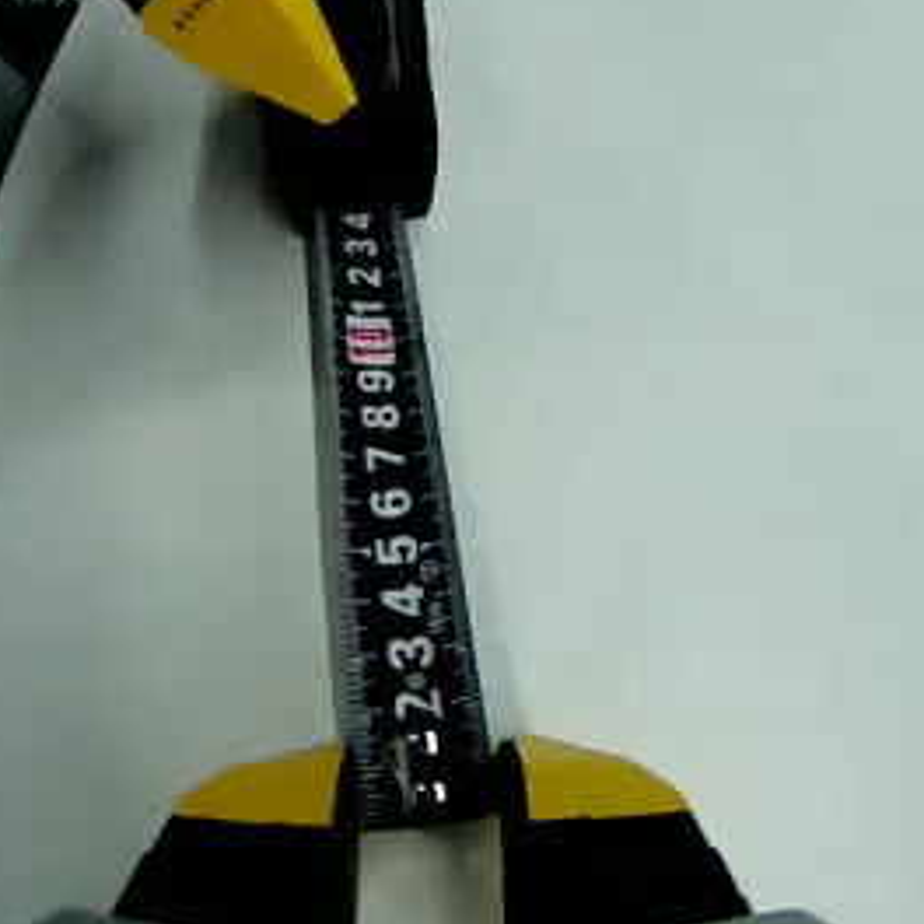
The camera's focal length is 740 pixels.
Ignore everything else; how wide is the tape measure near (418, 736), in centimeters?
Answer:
2.3 centimeters
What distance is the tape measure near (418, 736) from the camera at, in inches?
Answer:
4.4 inches
